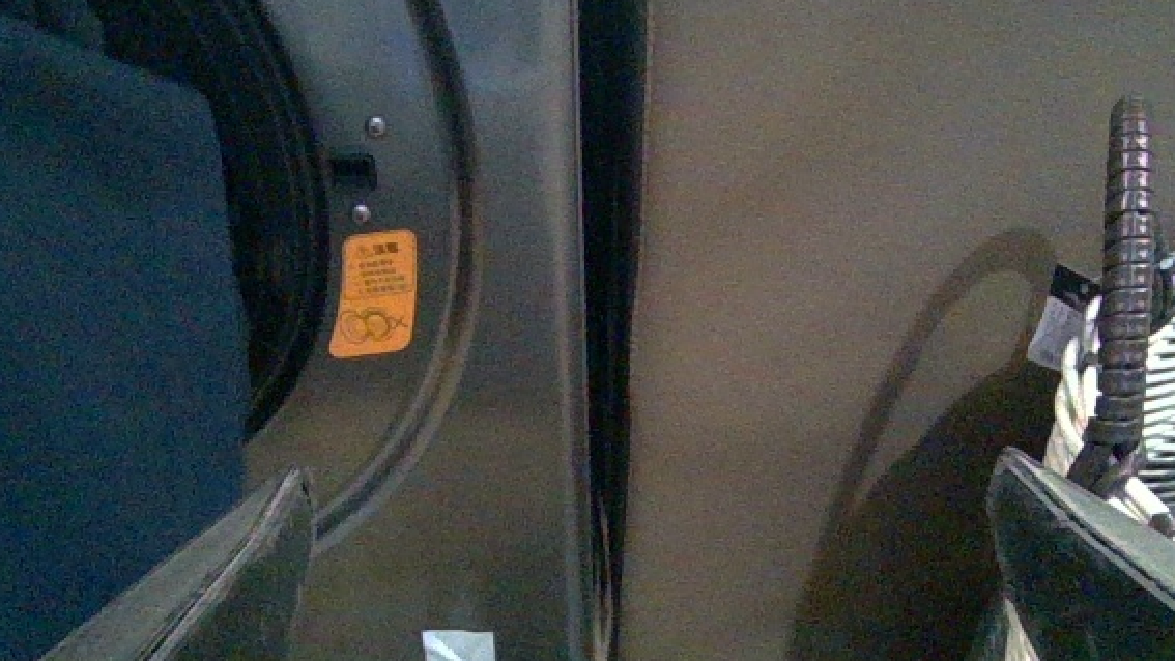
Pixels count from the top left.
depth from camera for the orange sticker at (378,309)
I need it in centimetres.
36 centimetres
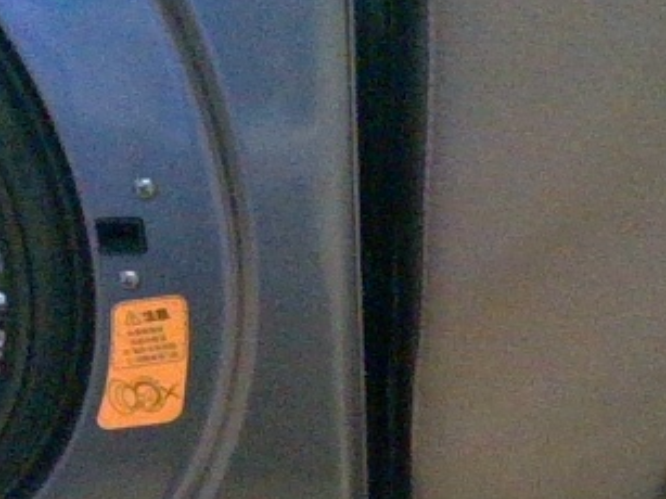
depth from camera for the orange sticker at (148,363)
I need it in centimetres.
35 centimetres
